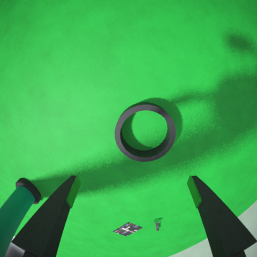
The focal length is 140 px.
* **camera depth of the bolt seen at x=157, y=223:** 11.5 inches
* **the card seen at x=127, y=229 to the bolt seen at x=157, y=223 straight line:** 4.0 inches
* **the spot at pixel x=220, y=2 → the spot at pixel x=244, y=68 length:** 5.3 inches
